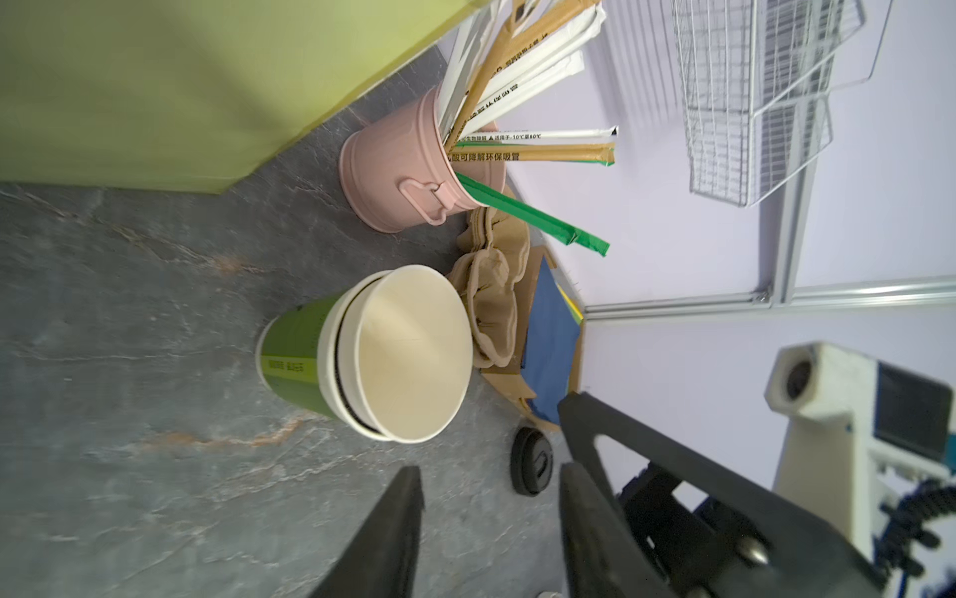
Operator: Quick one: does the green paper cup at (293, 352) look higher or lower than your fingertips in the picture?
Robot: higher
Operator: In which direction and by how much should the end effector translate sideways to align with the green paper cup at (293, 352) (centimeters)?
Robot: 10.2 left
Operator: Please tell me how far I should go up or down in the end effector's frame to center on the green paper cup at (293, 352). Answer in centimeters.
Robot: 2.1 down
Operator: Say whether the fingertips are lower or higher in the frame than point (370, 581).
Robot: higher
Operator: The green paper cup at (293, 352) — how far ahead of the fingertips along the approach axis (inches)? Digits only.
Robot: 3.6
